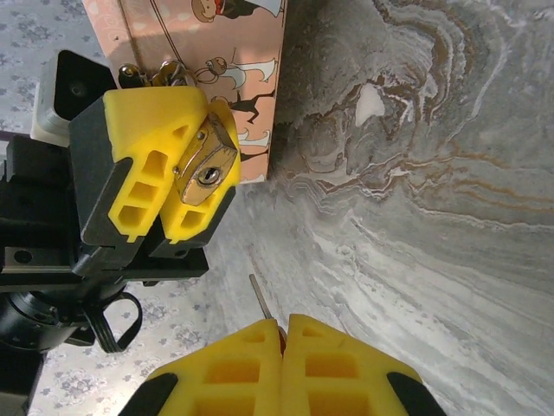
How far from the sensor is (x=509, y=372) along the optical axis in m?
0.093

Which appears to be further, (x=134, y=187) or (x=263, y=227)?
(x=263, y=227)

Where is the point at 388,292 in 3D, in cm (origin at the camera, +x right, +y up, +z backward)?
(4.6, -3.5, -14.0)

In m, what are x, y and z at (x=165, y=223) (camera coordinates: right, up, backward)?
(-0.048, -0.007, -0.144)

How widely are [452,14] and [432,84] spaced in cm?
2.2

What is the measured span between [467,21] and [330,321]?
150 millimetres

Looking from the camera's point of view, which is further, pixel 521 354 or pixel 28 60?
pixel 28 60

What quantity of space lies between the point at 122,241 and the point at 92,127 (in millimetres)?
45

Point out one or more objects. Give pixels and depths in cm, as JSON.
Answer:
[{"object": "padlock", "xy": [206, 170], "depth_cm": 12.3}]

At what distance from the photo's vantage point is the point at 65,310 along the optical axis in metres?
0.159

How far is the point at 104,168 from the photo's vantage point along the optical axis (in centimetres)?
11.7

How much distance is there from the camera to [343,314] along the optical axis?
174 mm

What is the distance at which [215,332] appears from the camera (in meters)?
0.537

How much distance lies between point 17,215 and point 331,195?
0.466 ft

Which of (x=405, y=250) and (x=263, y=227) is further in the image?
(x=263, y=227)

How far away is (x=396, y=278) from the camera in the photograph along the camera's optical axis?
136 millimetres

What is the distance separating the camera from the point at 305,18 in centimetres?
20.7

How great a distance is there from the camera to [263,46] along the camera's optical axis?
16.9cm
